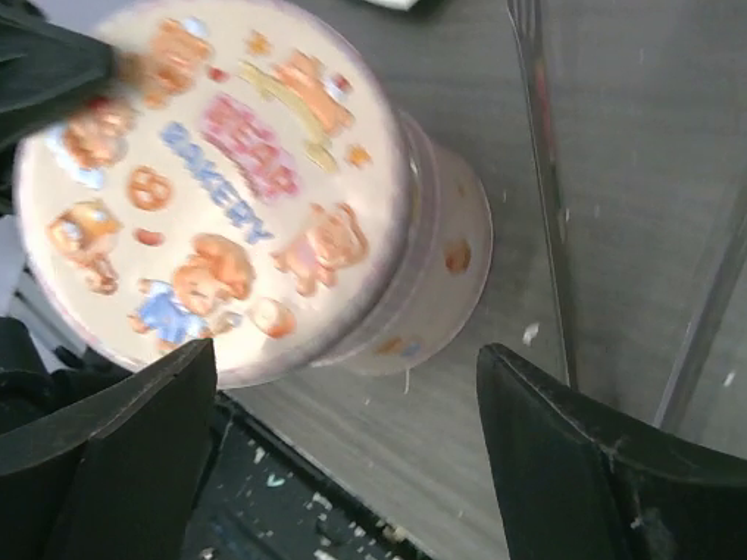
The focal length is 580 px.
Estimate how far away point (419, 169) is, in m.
0.24
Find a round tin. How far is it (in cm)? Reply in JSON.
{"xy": [225, 199], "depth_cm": 18.9}
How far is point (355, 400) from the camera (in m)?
0.32
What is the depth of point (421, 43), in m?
0.35
